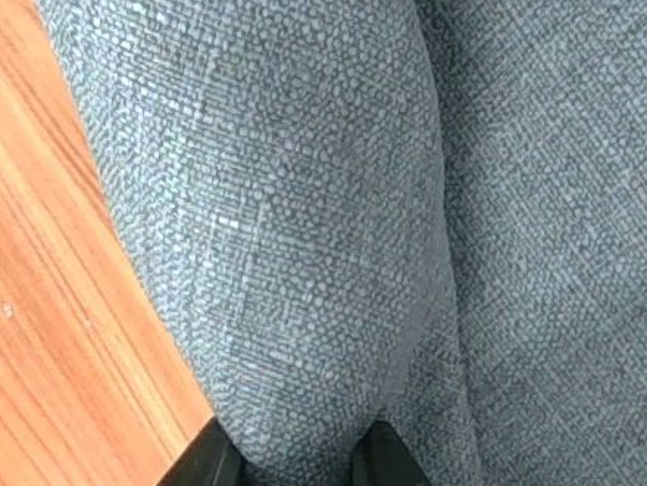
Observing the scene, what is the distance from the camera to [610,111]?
0.135m

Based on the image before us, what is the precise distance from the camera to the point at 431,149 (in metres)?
0.130

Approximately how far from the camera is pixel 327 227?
0.384 feet

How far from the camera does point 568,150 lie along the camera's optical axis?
13.8 cm

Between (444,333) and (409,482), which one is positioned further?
(444,333)

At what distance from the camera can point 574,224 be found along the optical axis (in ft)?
0.458

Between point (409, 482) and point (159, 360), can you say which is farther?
point (159, 360)

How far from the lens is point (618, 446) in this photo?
14.5 cm

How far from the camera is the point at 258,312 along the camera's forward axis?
11.6 cm

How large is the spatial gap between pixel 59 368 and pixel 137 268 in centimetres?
6.1

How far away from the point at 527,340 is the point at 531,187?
0.023 meters

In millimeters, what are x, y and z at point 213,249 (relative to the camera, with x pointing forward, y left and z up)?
(115, 13, -1)

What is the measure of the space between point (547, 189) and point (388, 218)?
30 millimetres

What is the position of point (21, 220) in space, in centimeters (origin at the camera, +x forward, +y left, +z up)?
(16.9, 5.4, 0.4)

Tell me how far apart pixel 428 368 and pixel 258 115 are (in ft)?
0.144

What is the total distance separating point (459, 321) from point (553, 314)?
0.014 meters

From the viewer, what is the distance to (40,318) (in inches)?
6.78

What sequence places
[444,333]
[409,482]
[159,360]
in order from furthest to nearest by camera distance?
[159,360], [444,333], [409,482]

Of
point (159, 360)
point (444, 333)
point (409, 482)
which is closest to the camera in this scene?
point (409, 482)

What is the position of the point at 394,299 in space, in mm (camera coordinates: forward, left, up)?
(123, -9, -8)

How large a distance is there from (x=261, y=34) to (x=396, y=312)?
3.9cm

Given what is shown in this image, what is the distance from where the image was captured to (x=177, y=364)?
0.166 m
